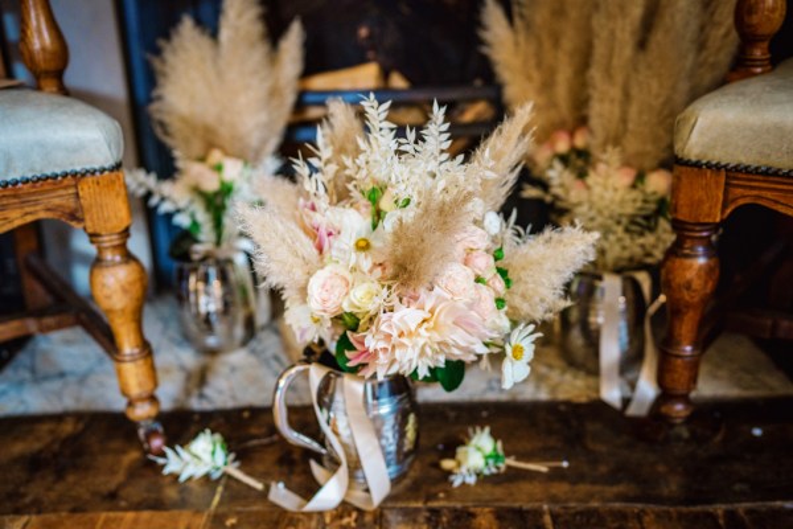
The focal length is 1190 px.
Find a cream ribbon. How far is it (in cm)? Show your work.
Pixel: (341, 474)
Opposite edges: (333, 508), (354, 376)
Span in pixels = √((354 - 333)² + (508 - 376)²) = 134 px
True span ≈ 12.6 cm
Depth = focal length · true span / span in pixels = 1190 · 12.6 / 134 = 111.9 cm
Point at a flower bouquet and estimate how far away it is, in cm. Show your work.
Pixel: (407, 255)
Opposite edges: (245, 208), (566, 303)
Span in pixels = √((566 - 245)² + (303 - 208)²) = 335 px
True span ≈ 28.8 cm
Depth = focal length · true span / span in pixels = 1190 · 28.8 / 335 = 102.3 cm
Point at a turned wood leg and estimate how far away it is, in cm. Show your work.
Pixel: (123, 299)
Opposite edges: (99, 177), (155, 452)
Span in pixels = √((155 - 99)² + (452 - 177)²) = 281 px
True span ≈ 27.7 cm
Depth = focal length · true span / span in pixels = 1190 · 27.7 / 281 = 117.3 cm
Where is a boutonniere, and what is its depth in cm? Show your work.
Pixel: (487, 459)
Opposite edges: (442, 459), (568, 463)
Span in pixels = √((568 - 442)² + (463 - 459)²) = 126 px
True span ≈ 12.6 cm
Depth = focal length · true span / span in pixels = 1190 · 12.6 / 126 = 119.0 cm
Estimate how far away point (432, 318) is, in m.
0.996
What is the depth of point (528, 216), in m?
1.614
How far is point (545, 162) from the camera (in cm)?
140.8
